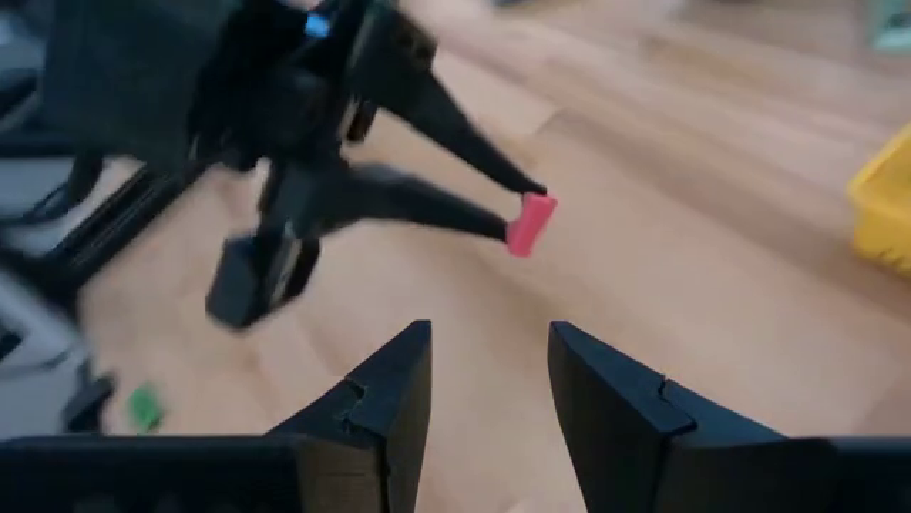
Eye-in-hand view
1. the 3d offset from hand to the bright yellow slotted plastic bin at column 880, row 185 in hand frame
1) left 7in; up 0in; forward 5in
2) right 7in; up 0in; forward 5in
2
